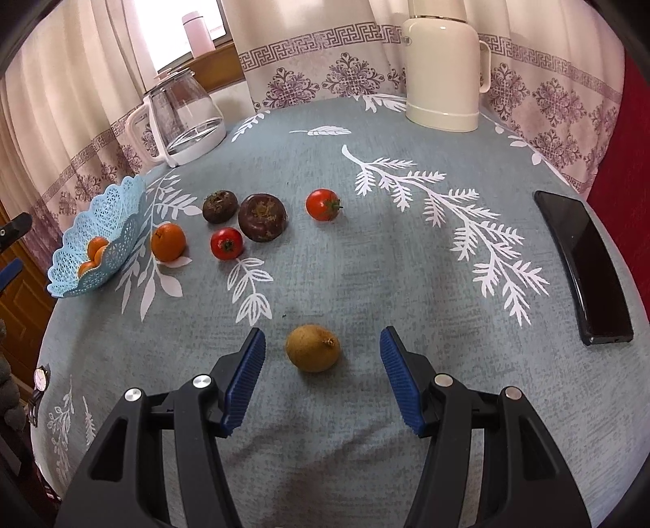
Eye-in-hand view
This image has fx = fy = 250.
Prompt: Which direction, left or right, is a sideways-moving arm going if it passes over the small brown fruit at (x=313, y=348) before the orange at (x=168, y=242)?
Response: left

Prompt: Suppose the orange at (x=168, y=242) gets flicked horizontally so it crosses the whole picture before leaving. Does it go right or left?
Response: right

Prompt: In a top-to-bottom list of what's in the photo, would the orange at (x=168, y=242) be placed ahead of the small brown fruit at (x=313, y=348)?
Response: yes

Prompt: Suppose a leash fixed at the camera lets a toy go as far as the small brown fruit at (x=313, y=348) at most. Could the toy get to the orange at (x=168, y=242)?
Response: no

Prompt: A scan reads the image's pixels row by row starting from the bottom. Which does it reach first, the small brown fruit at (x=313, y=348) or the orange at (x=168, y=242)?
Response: the small brown fruit

